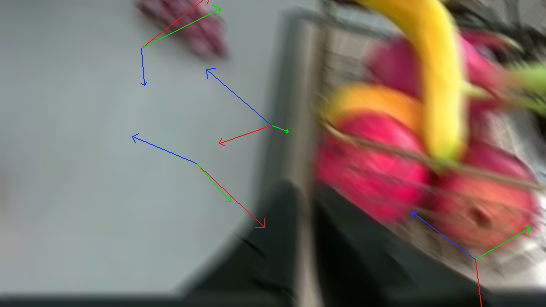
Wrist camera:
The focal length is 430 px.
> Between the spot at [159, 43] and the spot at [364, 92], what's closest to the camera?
The spot at [364, 92].
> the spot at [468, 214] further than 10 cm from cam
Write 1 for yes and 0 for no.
1
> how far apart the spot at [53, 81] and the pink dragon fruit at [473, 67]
36.3 cm.
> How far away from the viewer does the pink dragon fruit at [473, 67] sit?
36.3 cm.
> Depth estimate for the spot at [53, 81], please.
37.3 cm.
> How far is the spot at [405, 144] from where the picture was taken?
30.0 cm.
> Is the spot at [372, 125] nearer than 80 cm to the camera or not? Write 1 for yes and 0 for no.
1
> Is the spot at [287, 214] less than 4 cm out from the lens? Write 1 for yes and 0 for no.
0
